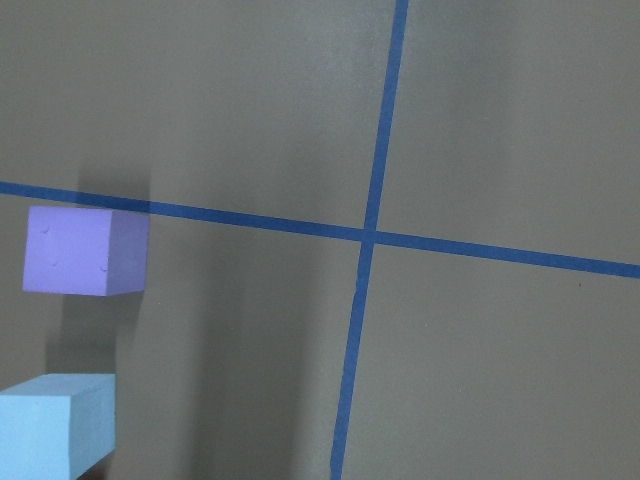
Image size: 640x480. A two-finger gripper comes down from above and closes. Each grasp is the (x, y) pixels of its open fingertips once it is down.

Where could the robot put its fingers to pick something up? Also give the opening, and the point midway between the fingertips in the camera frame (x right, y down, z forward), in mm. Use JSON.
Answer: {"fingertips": [[89, 303], [92, 199]], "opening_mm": 79, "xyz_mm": [-175, 10, 352]}

